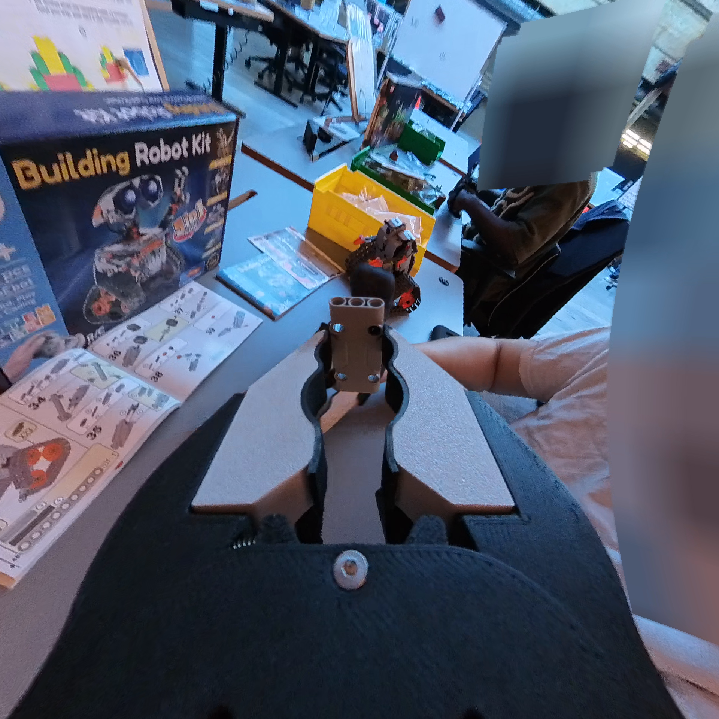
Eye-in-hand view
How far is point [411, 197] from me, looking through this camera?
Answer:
Roughly 88 centimetres.
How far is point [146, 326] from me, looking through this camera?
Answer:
Roughly 39 centimetres.
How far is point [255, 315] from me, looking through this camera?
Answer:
Roughly 49 centimetres.
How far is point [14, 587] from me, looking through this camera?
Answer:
Roughly 23 centimetres.
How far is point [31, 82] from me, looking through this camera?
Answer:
Roughly 27 centimetres.
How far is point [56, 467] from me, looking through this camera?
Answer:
Roughly 27 centimetres.
